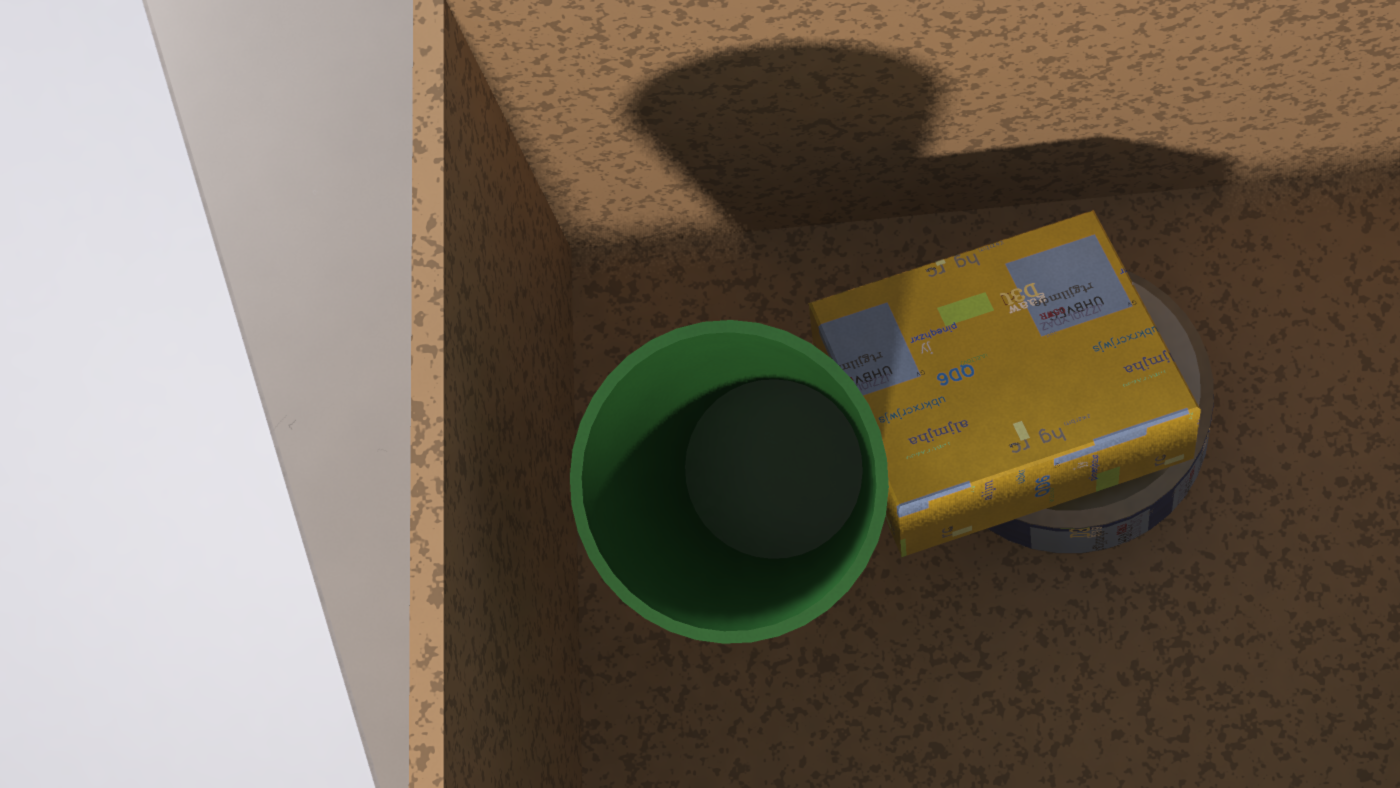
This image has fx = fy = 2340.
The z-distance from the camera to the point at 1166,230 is 74.1 centimetres.
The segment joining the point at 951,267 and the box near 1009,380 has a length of 4.2 centimetres.
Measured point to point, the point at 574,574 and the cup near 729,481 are 9.6 centimetres apart.
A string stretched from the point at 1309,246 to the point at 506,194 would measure 25.3 centimetres.
